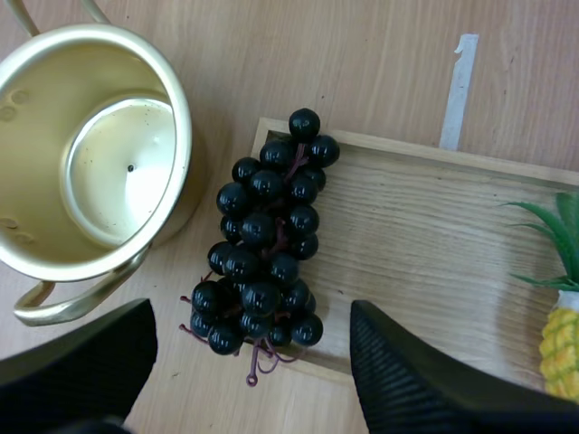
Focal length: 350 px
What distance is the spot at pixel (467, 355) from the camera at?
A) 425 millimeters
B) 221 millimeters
B
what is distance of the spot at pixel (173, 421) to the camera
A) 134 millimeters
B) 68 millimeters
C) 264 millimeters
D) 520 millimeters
C
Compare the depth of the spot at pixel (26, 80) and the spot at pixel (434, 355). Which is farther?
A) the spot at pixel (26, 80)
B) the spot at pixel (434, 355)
A
